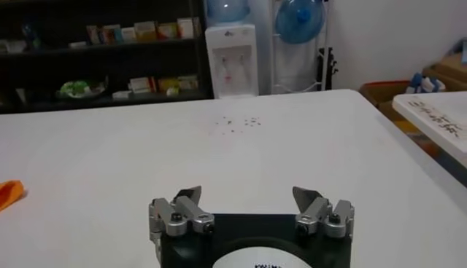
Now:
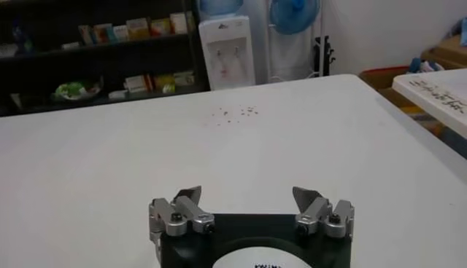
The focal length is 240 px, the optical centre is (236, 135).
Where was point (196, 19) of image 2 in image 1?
[203, 25]
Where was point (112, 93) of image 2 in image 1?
[116, 93]
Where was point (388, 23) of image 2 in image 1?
[391, 38]
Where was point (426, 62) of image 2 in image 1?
[427, 78]
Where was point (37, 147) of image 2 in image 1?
[44, 146]
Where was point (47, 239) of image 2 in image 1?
[53, 239]
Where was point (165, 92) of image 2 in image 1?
[168, 94]
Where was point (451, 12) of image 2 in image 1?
[453, 30]
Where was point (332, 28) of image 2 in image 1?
[336, 40]
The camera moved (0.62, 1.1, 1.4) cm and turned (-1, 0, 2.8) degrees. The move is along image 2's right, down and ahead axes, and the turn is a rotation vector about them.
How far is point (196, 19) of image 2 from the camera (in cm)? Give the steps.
Same point in image 1: (203, 25)
Lens distortion: small
With the camera's turn undone = (203, 25) rotated by (1, 0, -2.8) degrees = (197, 22)
Parallax in y = 22 - 19 = 3 px, too small to triangulate
Depth: about 163.9 cm
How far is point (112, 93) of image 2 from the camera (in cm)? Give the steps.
Same point in image 1: (116, 93)
Lens distortion: small
With the camera's turn undone = (116, 93) rotated by (1, 0, -2.8) degrees = (114, 95)
Parallax in x = 114 - 112 = 2 px, too small to triangulate
Depth: about 179.3 cm
